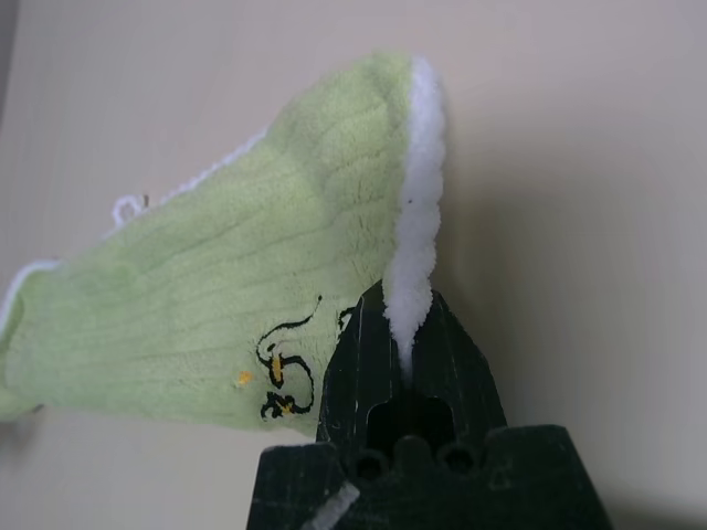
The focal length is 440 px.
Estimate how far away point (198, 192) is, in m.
0.190
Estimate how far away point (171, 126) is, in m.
0.249
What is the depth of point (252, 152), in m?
0.178
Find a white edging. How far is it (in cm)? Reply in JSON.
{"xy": [419, 250], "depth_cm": 11.1}
